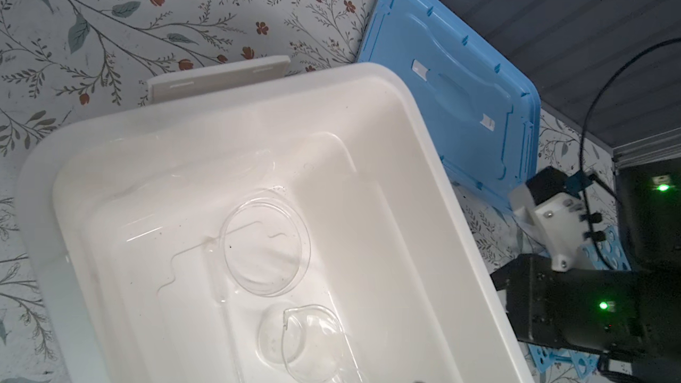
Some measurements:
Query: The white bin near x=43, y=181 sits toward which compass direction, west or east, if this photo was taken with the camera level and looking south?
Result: east
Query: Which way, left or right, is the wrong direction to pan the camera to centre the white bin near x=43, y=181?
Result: right
